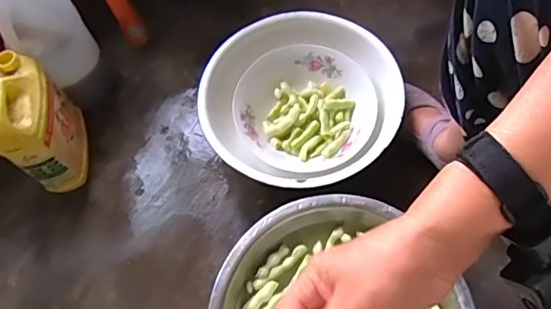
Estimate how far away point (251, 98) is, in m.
0.705
